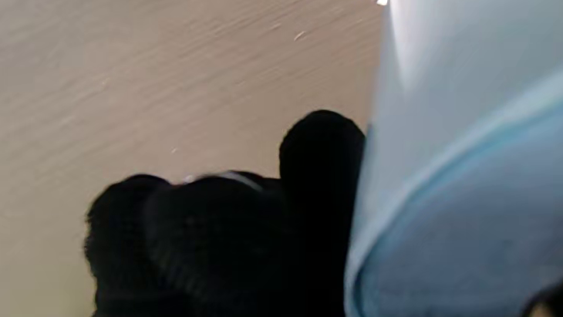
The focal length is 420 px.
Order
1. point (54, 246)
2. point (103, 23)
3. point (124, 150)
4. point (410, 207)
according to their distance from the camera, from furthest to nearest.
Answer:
point (54, 246) → point (124, 150) → point (103, 23) → point (410, 207)

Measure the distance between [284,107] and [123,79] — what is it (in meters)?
0.100

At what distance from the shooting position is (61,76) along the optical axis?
184 millimetres

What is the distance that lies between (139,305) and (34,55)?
0.431 feet

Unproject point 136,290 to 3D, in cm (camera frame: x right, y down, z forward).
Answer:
(-2.5, 2.3, 7.5)

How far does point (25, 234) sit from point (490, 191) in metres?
0.288

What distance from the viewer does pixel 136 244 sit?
0.245 ft

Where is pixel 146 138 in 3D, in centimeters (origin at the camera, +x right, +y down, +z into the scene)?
(-7.1, -1.0, 23.9)

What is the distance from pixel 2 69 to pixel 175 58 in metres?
0.062

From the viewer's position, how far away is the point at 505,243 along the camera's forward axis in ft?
0.174

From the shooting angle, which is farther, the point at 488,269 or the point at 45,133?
the point at 45,133

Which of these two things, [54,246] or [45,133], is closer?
[45,133]

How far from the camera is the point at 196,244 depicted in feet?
0.228

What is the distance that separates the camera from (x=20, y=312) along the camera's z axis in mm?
369

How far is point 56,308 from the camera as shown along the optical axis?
1.289ft

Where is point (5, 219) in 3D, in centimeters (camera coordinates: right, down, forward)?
(-14.9, 3.4, 25.0)

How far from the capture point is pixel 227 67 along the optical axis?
218 millimetres

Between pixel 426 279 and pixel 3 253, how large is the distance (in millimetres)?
296

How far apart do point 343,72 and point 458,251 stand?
21.5cm

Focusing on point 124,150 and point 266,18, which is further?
point 124,150

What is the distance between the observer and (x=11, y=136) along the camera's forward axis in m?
0.201

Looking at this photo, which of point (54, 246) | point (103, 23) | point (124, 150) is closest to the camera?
point (103, 23)

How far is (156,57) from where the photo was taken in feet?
0.637
